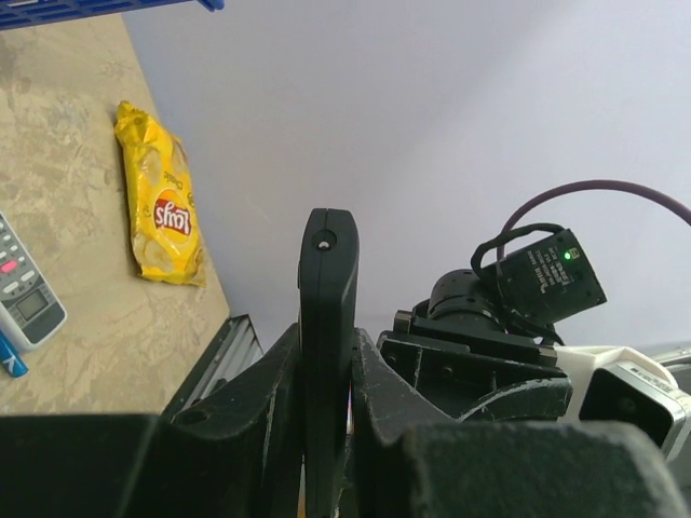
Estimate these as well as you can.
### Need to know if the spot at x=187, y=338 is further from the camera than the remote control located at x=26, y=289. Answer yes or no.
yes

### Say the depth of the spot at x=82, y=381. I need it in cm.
38.2 centimeters

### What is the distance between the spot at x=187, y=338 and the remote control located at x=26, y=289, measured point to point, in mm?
276 millimeters

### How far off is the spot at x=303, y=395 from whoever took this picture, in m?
0.103 meters

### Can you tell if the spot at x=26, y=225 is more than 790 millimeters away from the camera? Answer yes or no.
no

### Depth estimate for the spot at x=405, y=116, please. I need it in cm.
70.5 centimeters

